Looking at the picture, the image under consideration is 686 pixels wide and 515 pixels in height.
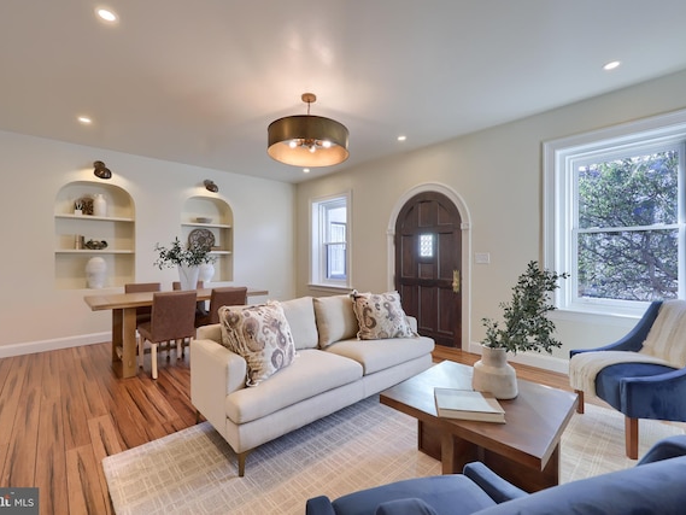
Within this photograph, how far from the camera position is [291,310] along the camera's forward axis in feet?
8.32

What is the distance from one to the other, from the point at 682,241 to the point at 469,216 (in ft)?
5.96

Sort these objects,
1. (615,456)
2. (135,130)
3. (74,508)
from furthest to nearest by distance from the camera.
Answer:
(135,130) → (615,456) → (74,508)

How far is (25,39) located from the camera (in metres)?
2.08

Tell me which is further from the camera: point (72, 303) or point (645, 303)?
point (72, 303)

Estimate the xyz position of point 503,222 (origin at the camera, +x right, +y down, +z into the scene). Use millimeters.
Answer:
(1851, -404, 3513)

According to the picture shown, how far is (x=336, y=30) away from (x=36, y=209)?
14.2 ft

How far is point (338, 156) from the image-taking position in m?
2.57

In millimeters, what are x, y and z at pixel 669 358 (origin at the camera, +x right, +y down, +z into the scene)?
(2234, 693, 2087)

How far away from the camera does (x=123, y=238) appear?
4676 millimetres

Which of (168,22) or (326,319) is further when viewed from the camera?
(326,319)

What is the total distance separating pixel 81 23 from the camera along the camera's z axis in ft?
6.38

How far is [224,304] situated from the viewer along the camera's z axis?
11.1ft

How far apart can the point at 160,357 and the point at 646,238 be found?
5.26 metres

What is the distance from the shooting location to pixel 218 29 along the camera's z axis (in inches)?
79.2

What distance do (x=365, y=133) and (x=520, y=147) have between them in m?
1.75

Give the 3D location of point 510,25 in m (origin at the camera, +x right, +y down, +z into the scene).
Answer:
(1.10, -1.52, 1.99)

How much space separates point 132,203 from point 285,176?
2484mm

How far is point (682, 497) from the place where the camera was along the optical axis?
1.65 ft

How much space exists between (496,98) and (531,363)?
9.09 feet

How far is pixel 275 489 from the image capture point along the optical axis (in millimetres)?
1607

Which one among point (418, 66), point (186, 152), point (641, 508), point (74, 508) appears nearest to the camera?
point (641, 508)

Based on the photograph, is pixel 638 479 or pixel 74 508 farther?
pixel 74 508
